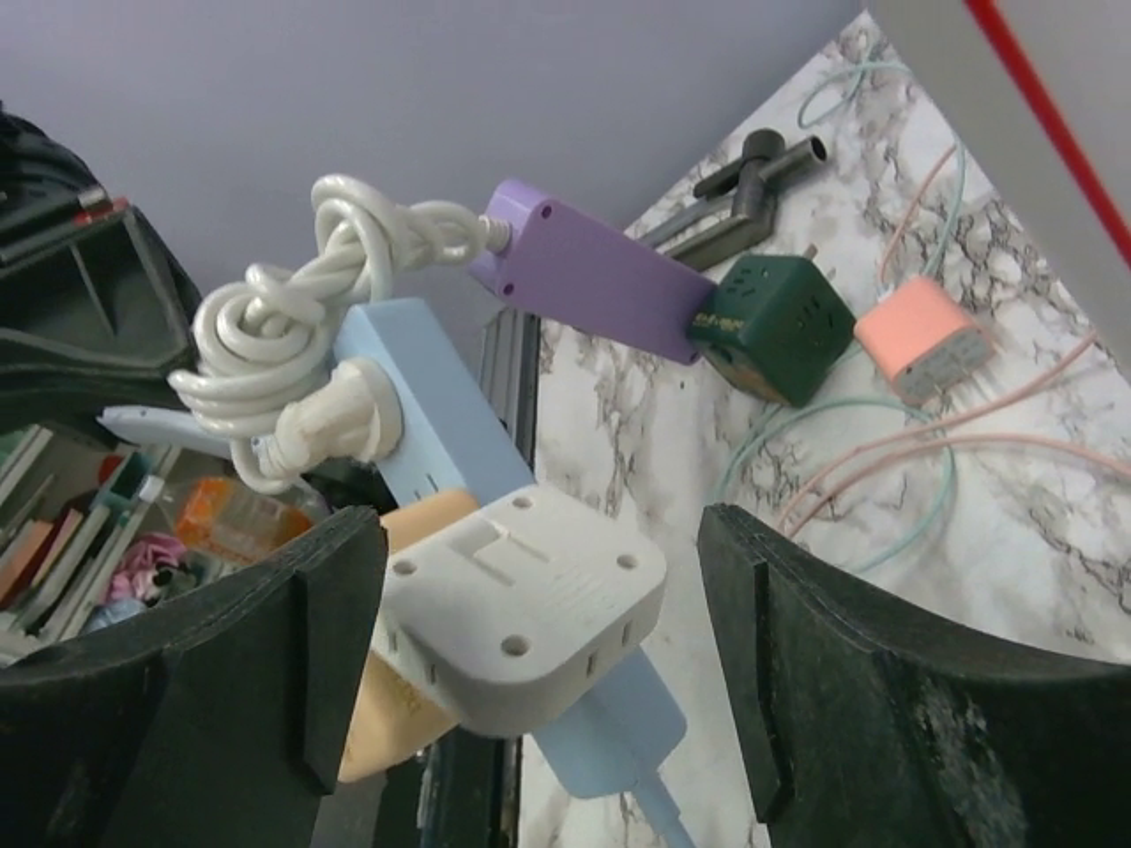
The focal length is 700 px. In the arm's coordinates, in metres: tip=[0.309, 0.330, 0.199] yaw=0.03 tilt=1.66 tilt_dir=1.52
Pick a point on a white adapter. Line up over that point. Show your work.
White adapter: pixel (508, 610)
Going straight down, the gripper lands at: (632, 574)
Gap right in the image: about -0.016 m
Gap up in the image: about -0.014 m
Image right, in the arm's axes = (cos(yaw), sin(yaw)) = (cos(0.03), sin(0.03)) = (1.000, 0.030)
Image up, in the arm's axes = (-sin(yaw), cos(yaw)) = (-0.030, 1.000)
Move = gap right * image right + gap up * image up = -0.016 * (1.000, 0.030) + (-0.014) * (-0.030, 1.000) = (-0.016, -0.014) m
New position = tip + move = (0.309, 0.330) + (-0.016, -0.014) = (0.293, 0.316) m
Distance to move = sqrt((-0.016)^2 + (-0.014)^2) = 0.021 m
Lined up to begin with (within 0.02 m)? 0.021 >= 0.02, so no
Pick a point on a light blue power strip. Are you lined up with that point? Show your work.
Light blue power strip: pixel (607, 746)
Going straight down, the gripper lands at: (632, 574)
Gap right in the image: about -0.046 m
Gap up in the image: about -0.016 m
Image right, in the arm's axes = (cos(yaw), sin(yaw)) = (cos(0.03), sin(0.03)) = (1.000, 0.030)
Image up, in the arm's axes = (-sin(yaw), cos(yaw)) = (-0.030, 1.000)
Move = gap right * image right + gap up * image up = -0.046 * (1.000, 0.030) + (-0.016) * (-0.030, 1.000) = (-0.046, -0.017) m
New position = tip + move = (0.309, 0.330) + (-0.046, -0.017) = (0.263, 0.313) m
Distance to move = sqrt((-0.046)^2 + (-0.017)^2) = 0.049 m
Lined up (within 0.02 m)? 0.049 >= 0.02, so no
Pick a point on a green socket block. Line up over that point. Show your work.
Green socket block: pixel (771, 327)
Going straight down, the gripper lands at: (632, 574)
Gap right in the image: about 0.018 m
Gap up in the image: about 0.182 m
Image right, in the arm's axes = (cos(yaw), sin(yaw)) = (cos(0.03), sin(0.03)) = (1.000, 0.030)
Image up, in the arm's axes = (-sin(yaw), cos(yaw)) = (-0.030, 1.000)
Move = gap right * image right + gap up * image up = 0.018 * (1.000, 0.030) + 0.182 * (-0.030, 1.000) = (0.013, 0.183) m
New position = tip + move = (0.309, 0.330) + (0.013, 0.183) = (0.322, 0.513) m
Distance to move = sqrt(0.013^2 + 0.183^2) = 0.183 m
Lined up to begin with (within 0.02 m)? 0.183 >= 0.02, so no
